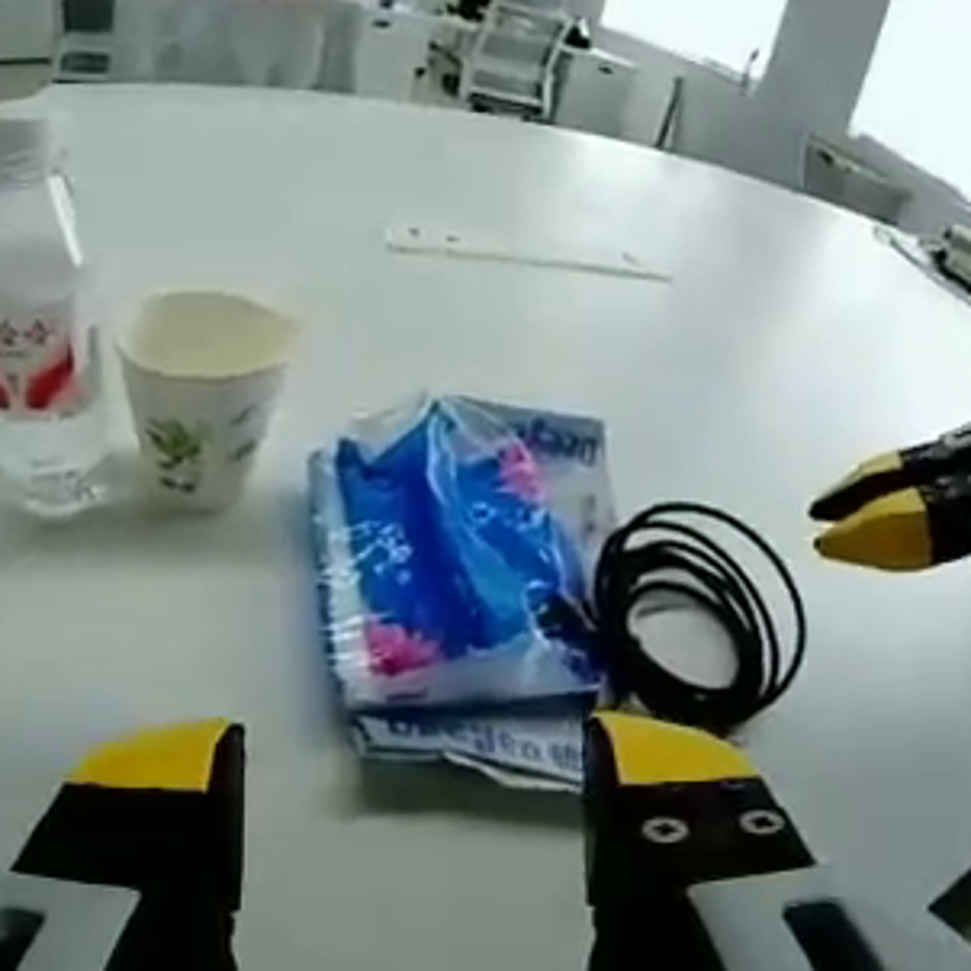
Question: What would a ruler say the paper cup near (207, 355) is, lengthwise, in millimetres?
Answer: around 92 mm

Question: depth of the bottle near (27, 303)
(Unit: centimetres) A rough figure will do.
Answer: around 21 cm

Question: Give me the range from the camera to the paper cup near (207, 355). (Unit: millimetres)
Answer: around 291 mm

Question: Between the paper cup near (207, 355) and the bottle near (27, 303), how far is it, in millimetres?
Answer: around 96 mm

